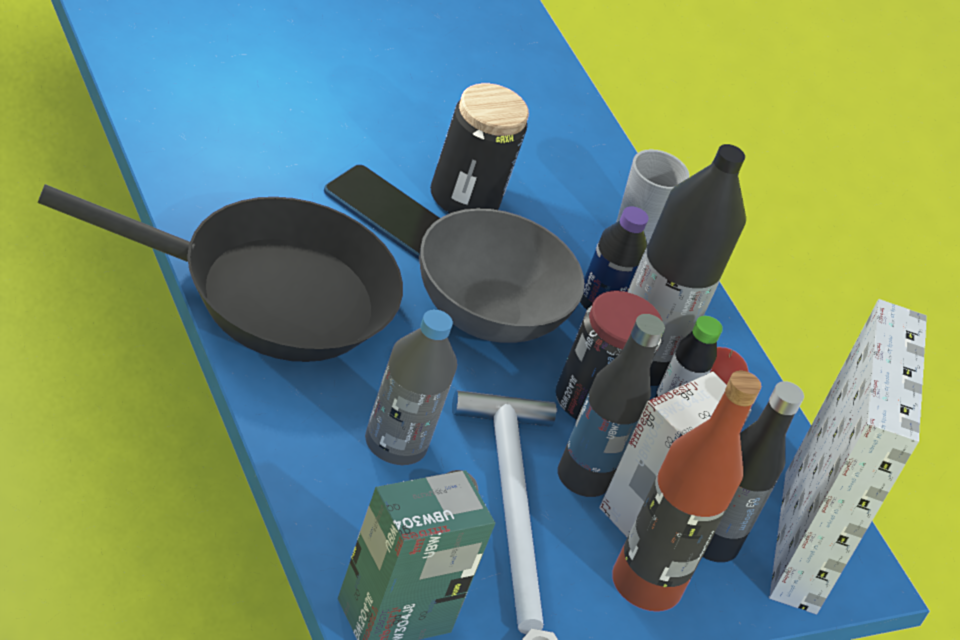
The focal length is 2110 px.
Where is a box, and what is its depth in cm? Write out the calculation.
Pixel: (415, 558)
Edges: (358, 536), (473, 576)
Span in the image = √((473 − 358)² + (576 − 536)²) = 122 px
Physical span ≈ 11.6 cm
Depth = focal length × physical span ÷ span in the image = 2110 × 11.6 ÷ 122 = 200.6 cm
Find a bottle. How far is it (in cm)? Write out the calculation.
Pixel: (616, 256)
Edges: (595, 252), (637, 268)
Span in the image = √((637 − 595)² + (268 − 252)²) = 45 px
Physical span ≈ 5.1 cm
Depth = focal length × physical span ÷ span in the image = 2110 × 5.1 ÷ 45 = 239.1 cm
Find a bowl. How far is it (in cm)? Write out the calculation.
Pixel: (499, 275)
Edges: (423, 239), (571, 312)
Span in the image = √((571 − 423)² + (312 − 239)²) = 165 px
Physical span ≈ 18.7 cm
Depth = focal length × physical span ÷ span in the image = 2110 × 18.7 ÷ 165 = 239.1 cm
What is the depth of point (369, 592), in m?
1.984
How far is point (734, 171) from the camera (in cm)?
221.2
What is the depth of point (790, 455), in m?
2.367
